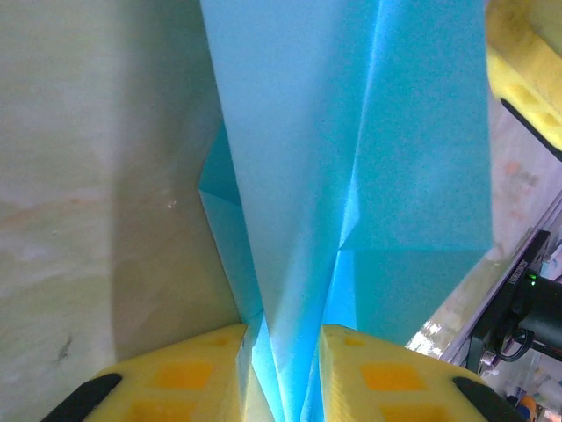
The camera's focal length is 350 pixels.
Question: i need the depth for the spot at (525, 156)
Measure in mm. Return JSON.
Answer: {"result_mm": 258}

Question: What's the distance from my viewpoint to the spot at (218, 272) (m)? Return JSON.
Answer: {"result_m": 0.082}

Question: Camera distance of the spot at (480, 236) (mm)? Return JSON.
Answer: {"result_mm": 93}

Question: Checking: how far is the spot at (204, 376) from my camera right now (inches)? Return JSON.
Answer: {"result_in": 2.6}

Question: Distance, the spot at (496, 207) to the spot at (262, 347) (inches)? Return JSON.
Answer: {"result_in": 8.5}

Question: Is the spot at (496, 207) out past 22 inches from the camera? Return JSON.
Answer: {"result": false}

